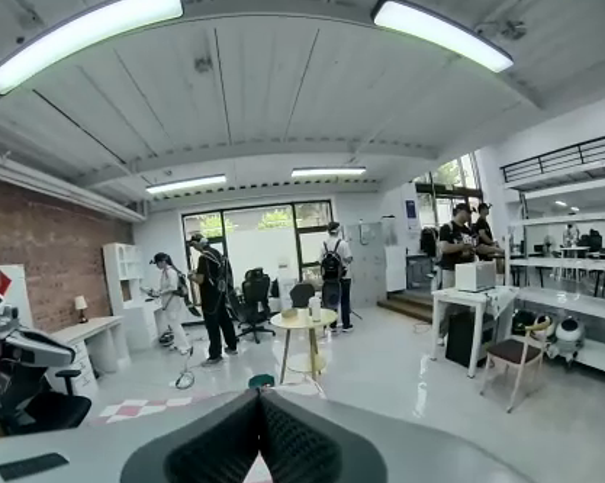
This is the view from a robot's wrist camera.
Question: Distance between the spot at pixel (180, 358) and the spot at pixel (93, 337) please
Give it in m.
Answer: Roughly 1.360 m.

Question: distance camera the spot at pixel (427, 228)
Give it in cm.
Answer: Roughly 634.0 cm.

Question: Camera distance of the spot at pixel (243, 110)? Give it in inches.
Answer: Roughly 96.7 in.

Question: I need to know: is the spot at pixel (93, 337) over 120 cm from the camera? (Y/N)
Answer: Y.

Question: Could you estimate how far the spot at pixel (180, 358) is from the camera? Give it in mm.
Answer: Roughly 2681 mm.

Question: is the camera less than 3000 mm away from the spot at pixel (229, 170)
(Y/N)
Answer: N.

